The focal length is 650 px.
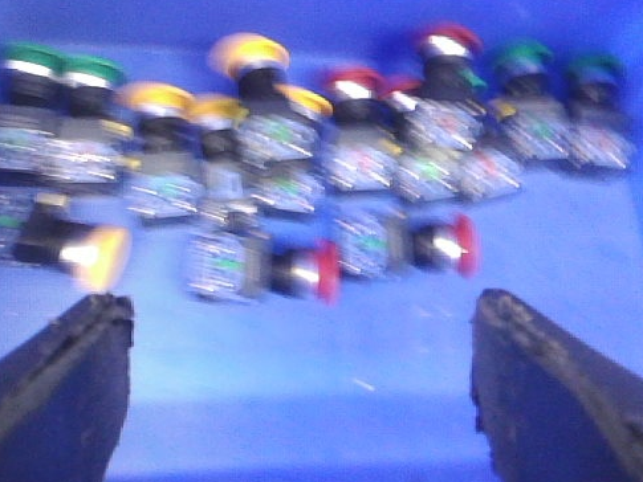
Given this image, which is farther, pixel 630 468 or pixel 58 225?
pixel 58 225

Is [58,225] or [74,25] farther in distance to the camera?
[74,25]

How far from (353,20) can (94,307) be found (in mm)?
317

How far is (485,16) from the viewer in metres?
0.387

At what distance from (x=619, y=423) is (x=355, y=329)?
11.94 inches

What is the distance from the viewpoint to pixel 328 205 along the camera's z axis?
39.1cm

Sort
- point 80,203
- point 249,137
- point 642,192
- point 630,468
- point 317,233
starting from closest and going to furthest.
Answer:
point 630,468
point 249,137
point 80,203
point 317,233
point 642,192

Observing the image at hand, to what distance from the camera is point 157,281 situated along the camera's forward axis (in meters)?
0.363

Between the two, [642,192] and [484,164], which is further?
[642,192]

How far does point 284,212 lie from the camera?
1.206 ft

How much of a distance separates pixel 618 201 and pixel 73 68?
0.341 meters

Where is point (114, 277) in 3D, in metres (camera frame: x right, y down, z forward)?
(-0.113, 0.020, 0.357)

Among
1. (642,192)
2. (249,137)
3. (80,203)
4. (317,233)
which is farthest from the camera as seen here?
(642,192)

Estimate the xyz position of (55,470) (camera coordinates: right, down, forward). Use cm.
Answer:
(-3.6, 3.1, 8.9)

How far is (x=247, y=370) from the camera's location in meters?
0.363

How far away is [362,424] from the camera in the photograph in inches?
14.46

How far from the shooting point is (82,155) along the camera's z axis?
1.131ft

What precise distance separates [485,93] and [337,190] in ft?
0.416

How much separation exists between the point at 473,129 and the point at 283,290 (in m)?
0.142

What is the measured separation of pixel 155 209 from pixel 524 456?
279mm

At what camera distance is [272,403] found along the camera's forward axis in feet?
1.187

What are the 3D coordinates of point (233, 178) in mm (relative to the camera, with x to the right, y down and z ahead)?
(-48, -34, 354)

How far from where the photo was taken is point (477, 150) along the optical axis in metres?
0.389
